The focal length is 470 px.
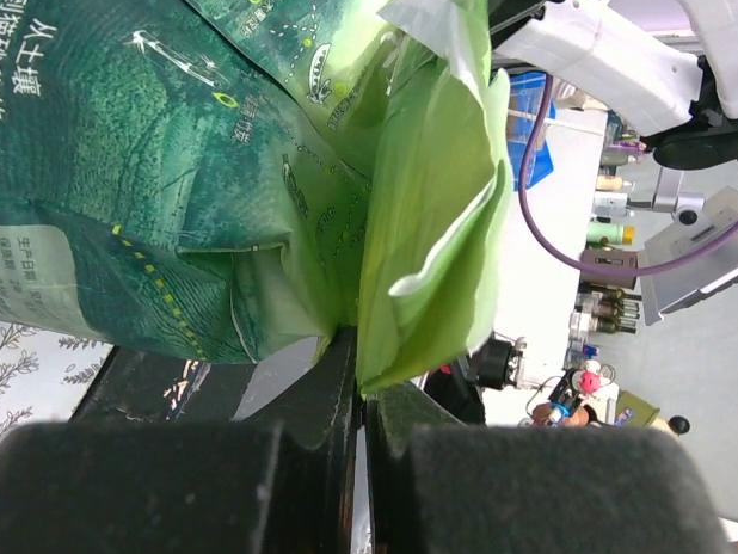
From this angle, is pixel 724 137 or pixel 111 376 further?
pixel 724 137

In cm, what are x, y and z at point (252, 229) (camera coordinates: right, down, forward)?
(-2.8, -1.1, 11.3)

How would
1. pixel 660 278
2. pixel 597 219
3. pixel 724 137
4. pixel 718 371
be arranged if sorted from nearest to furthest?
pixel 724 137 < pixel 660 278 < pixel 718 371 < pixel 597 219

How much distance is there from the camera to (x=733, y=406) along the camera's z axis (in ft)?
6.82

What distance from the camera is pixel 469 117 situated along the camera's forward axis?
0.08 meters

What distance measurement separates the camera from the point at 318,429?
0.07m

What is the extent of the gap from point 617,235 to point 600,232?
0.321ft

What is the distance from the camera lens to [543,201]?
8.065 ft

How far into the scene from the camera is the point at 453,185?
0.08 m

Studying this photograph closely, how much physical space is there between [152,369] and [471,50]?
0.839ft

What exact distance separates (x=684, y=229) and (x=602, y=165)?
2483mm

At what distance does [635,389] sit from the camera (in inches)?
87.87

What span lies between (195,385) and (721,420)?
2500 mm

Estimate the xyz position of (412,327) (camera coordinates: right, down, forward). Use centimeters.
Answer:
(0.7, 0.9, 8.0)

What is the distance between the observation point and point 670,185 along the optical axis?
0.74 metres

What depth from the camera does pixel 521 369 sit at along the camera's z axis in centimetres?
108.3

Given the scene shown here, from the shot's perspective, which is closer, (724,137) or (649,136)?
(724,137)

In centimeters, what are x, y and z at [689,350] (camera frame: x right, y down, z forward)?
(155.2, 35.6, 225.2)

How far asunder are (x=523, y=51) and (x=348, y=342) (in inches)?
14.46

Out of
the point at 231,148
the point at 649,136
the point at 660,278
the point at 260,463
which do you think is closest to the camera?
the point at 260,463

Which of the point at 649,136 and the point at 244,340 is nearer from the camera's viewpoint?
the point at 244,340

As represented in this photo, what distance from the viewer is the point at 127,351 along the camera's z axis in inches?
10.11

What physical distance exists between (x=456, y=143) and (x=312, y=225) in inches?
2.05
